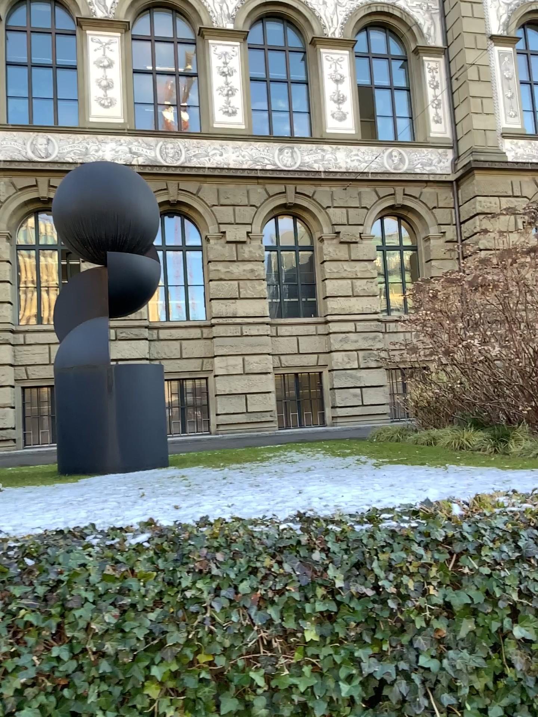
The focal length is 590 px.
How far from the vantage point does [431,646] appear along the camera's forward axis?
2.14 meters

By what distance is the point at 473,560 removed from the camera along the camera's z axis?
2.34 meters

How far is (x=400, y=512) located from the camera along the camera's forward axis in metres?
2.65

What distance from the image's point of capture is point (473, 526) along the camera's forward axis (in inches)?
97.5

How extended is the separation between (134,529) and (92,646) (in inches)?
22.1

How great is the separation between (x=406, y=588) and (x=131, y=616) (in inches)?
39.4

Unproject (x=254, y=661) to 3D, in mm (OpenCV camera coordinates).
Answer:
(-44, 1068, 2045)

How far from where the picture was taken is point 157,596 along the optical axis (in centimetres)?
203

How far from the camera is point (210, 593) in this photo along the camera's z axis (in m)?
2.07

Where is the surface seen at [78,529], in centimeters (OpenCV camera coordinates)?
(-79, 74, 246)

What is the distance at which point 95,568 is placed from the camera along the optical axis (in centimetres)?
208

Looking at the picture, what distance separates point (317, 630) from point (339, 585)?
169 mm

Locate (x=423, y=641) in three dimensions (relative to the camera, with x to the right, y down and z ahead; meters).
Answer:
(0.56, 1.05, 2.14)

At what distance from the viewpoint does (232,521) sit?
2.54m

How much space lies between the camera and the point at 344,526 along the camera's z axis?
2.41m
